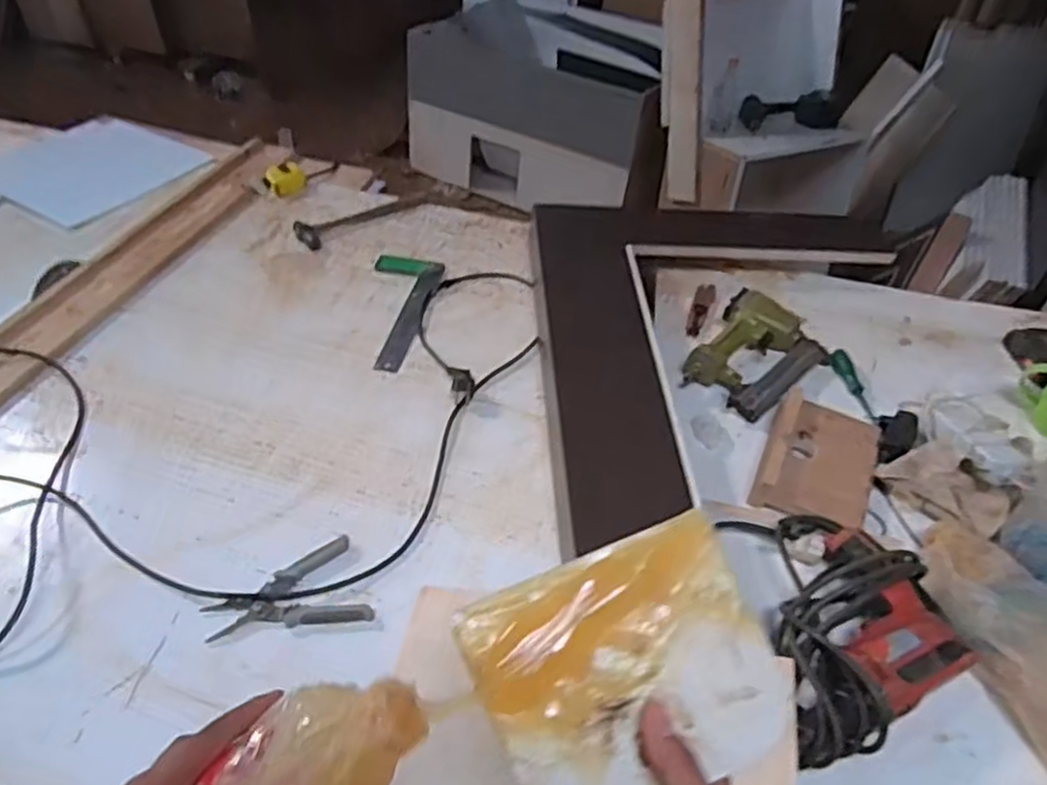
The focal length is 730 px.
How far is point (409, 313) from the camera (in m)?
1.25
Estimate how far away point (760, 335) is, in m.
1.09
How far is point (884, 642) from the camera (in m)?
0.76
